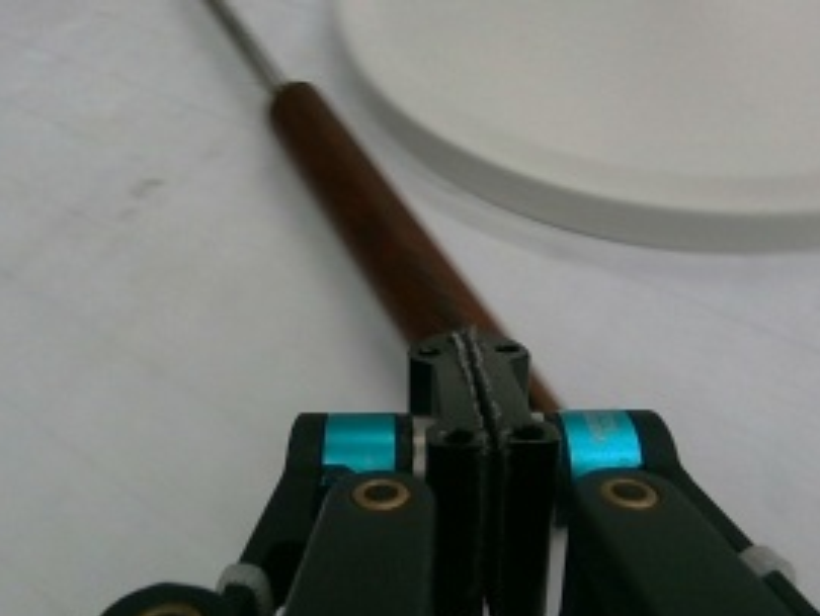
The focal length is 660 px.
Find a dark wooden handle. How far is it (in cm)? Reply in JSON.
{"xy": [432, 304], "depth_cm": 11.4}
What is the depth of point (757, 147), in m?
0.14
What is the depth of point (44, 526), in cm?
13.1
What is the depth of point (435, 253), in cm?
13.3
